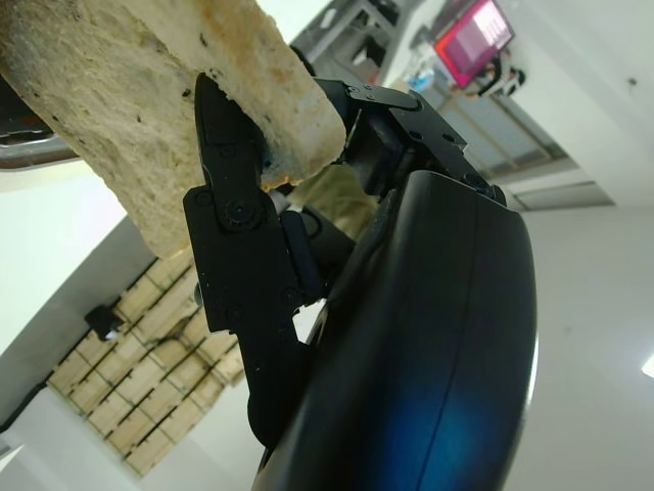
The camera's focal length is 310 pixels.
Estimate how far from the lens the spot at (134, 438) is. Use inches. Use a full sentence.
In this image, the depth of the spot at (134, 438) is roughly 120.6 inches.
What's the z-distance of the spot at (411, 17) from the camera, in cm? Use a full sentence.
Along the camera's viewing axis, the spot at (411, 17) is 96.4 centimetres out.
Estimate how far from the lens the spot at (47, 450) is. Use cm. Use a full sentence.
The spot at (47, 450) has a depth from the camera of 297.2 centimetres.
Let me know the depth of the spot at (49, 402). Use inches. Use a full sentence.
In camera coordinates, the spot at (49, 402) has a depth of 122.3 inches.
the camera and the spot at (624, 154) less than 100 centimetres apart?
Nope
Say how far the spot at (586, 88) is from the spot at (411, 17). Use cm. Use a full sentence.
The segment joining the spot at (586, 88) and the spot at (411, 17) has a length of 183.4 centimetres.
